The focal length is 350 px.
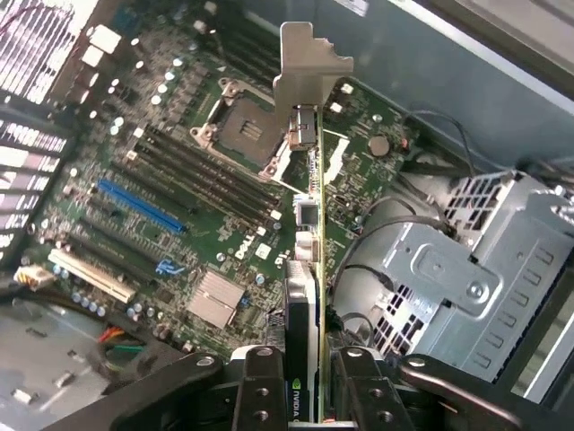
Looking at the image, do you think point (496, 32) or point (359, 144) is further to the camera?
point (359, 144)

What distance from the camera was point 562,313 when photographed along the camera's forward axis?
263 millimetres

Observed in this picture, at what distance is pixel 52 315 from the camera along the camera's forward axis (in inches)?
12.56

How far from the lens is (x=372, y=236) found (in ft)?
1.169

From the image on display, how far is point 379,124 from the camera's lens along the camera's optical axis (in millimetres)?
345

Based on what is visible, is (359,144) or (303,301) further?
(359,144)

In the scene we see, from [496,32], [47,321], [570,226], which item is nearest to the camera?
[496,32]

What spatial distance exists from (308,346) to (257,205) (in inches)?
8.91

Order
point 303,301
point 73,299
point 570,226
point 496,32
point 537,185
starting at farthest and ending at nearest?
point 73,299
point 537,185
point 570,226
point 496,32
point 303,301

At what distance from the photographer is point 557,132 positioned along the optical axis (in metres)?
0.235

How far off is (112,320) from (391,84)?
1.089 ft

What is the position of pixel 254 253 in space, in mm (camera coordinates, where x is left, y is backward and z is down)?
(31, -348, 33)

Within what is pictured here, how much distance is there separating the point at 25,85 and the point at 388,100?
0.360 m

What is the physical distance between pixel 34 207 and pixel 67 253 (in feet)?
0.180

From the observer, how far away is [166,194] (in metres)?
0.341

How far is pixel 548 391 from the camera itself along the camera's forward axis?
207mm

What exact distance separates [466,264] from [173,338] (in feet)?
0.907

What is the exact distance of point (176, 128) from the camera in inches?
13.45

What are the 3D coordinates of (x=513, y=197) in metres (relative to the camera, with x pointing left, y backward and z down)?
(-0.175, -0.270, -0.017)

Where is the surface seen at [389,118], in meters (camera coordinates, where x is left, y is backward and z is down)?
(-0.101, -0.345, -0.099)

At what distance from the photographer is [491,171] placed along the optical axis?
1.148ft

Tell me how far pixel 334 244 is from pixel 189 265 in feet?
0.474
